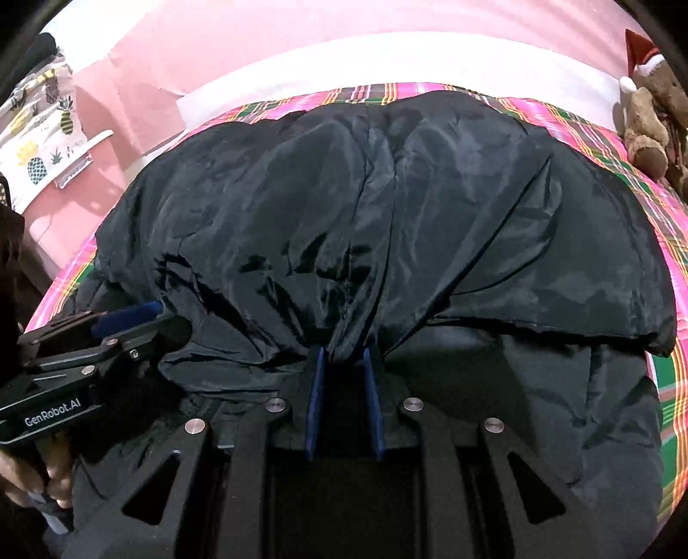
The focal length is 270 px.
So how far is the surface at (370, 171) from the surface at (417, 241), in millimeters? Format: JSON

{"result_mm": 44}

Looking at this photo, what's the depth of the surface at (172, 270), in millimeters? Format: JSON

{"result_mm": 141}

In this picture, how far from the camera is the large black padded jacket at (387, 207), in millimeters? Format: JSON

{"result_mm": 119}

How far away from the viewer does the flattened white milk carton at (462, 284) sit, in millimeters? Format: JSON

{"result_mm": null}

